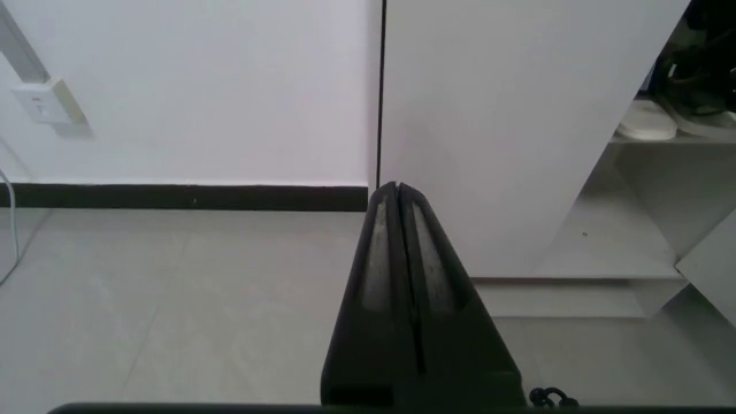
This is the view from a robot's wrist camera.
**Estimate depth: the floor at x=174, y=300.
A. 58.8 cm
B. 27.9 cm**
A

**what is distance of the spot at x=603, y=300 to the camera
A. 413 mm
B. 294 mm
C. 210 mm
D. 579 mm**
D

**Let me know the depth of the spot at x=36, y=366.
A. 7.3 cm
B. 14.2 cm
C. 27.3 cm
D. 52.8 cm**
D

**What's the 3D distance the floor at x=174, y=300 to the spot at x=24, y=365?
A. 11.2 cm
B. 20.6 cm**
B

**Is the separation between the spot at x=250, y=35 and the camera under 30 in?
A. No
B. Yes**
B

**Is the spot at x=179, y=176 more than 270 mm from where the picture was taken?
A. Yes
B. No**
A

